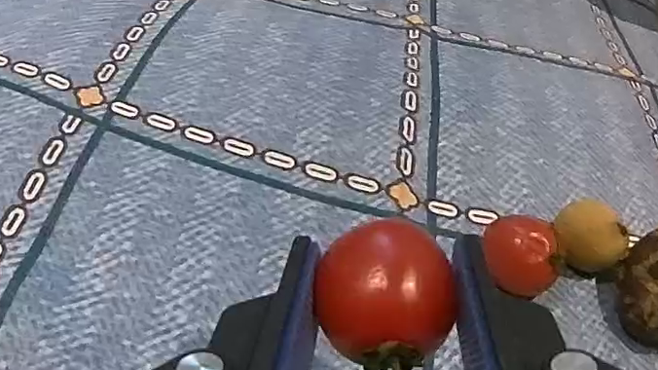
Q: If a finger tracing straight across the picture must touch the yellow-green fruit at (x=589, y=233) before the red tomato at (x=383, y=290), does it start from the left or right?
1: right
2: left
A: 1
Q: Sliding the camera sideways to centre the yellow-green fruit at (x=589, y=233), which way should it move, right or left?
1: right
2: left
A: 1
